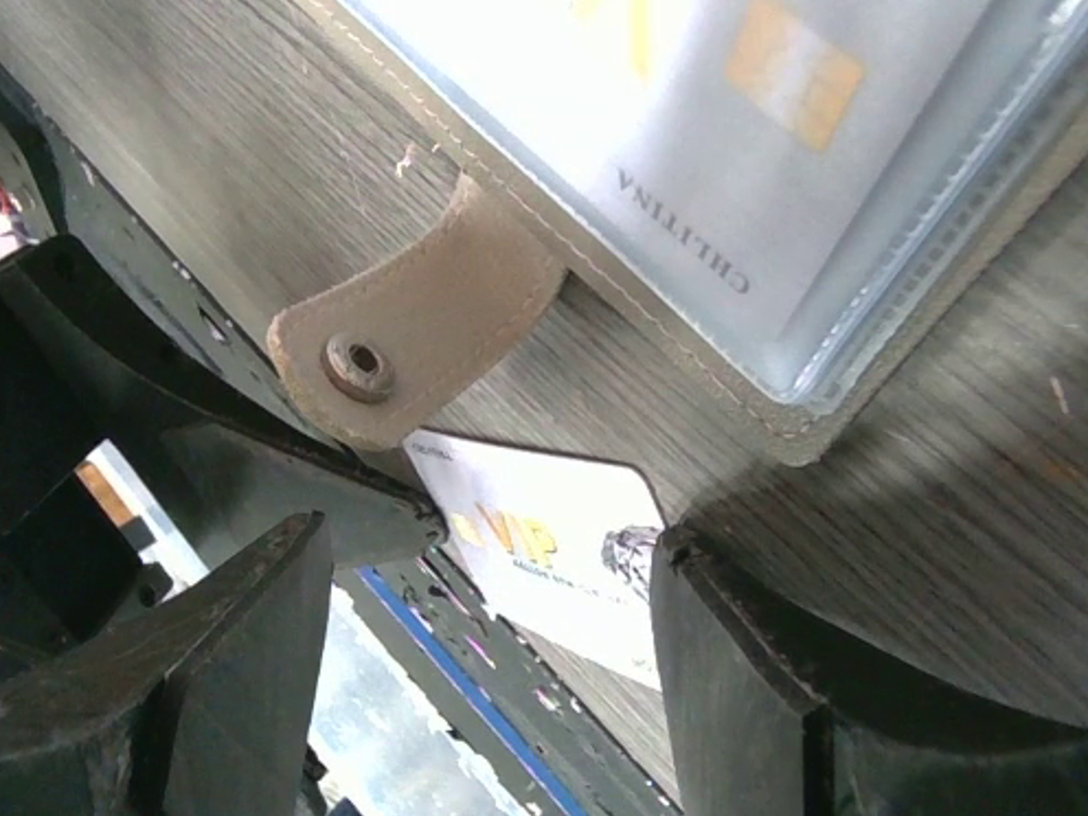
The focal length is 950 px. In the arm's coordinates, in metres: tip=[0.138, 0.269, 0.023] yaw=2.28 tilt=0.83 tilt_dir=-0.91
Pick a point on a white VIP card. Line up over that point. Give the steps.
White VIP card: pixel (556, 520)
Going straight down, the gripper lands at: (585, 468)
Error right in the image ≈ -0.007 m
Error up in the image ≈ -0.022 m
Image right, in the arm's axes = (cos(yaw), sin(yaw)) = (cos(2.28), sin(2.28)) = (-0.651, 0.759)
Image up, in the arm's axes = (-sin(yaw), cos(yaw)) = (-0.759, -0.651)
Move = error right · image right + error up · image up = -0.007 · (-0.651, 0.759) + (-0.022) · (-0.759, -0.651) = (0.021, 0.009) m
Goal = tip + move = (0.138, 0.269) + (0.021, 0.009) = (0.159, 0.278) m
Distance to move = √(0.021² + 0.009²) = 0.023 m
Lined up before moving (within 0.02 m)? 0.023 ≥ 0.02, so no
